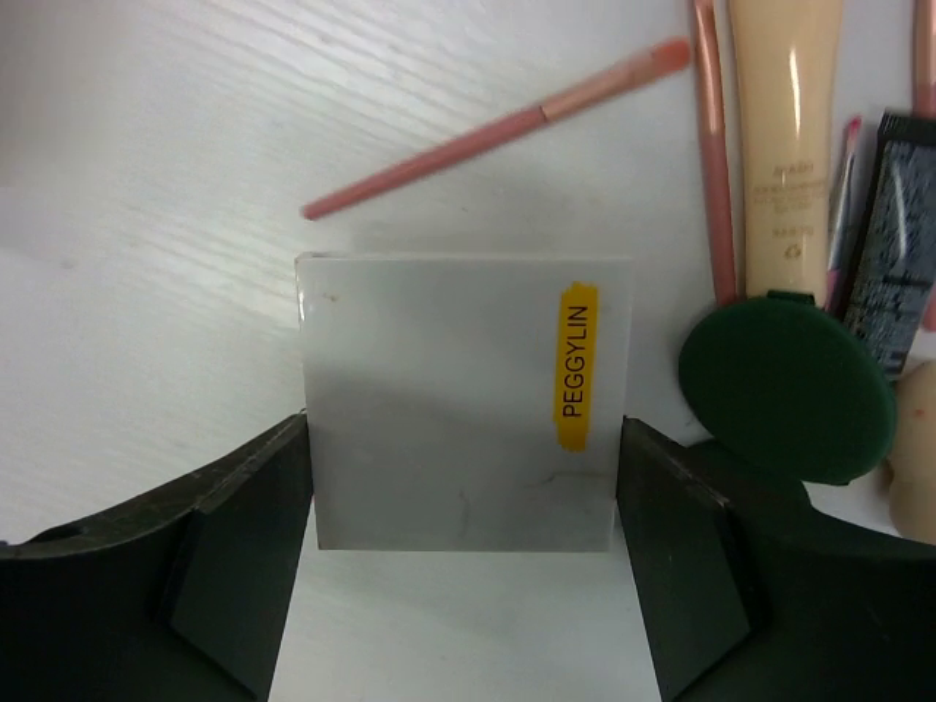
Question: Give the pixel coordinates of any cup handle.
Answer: Not visible.

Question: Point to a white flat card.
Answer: column 461, row 397

